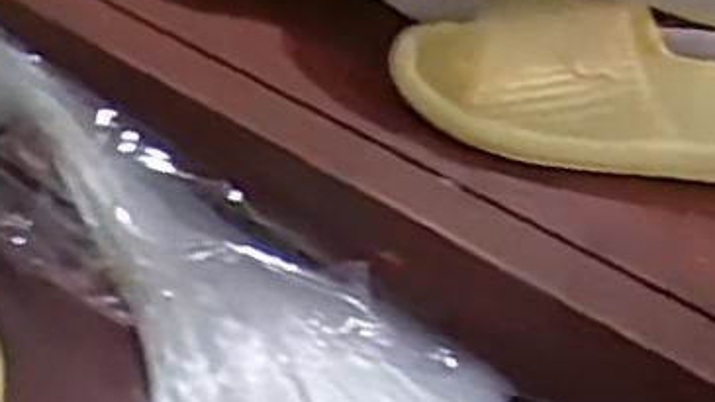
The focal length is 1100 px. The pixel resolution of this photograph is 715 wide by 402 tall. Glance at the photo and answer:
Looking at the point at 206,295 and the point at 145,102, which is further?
the point at 145,102

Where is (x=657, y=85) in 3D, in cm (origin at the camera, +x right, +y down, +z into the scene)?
(14.7, -5.7, 53.0)

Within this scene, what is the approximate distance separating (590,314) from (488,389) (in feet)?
0.204

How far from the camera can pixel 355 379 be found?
48.9cm

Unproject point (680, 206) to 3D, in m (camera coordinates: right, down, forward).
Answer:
(0.160, 0.003, 0.536)

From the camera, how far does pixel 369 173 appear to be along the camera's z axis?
535 millimetres

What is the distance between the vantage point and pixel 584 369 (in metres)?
0.492

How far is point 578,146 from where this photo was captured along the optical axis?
0.533 m

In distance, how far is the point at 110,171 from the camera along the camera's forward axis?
1.917 feet

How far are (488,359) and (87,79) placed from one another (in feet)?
0.853

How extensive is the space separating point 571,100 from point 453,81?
0.069 meters

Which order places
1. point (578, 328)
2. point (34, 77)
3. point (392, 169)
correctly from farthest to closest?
point (34, 77)
point (392, 169)
point (578, 328)

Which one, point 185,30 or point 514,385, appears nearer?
point 514,385

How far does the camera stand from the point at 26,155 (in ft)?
1.963

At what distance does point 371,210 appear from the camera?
528mm

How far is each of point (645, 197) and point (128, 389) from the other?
0.262m

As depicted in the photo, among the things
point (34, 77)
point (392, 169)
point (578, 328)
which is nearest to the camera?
point (578, 328)

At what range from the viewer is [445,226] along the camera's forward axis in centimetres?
50.6

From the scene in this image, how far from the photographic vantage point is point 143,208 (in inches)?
21.92

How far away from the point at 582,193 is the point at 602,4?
99 millimetres

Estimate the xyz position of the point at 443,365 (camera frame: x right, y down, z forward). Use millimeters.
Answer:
(39, 74, 494)

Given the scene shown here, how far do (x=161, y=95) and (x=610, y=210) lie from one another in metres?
0.234
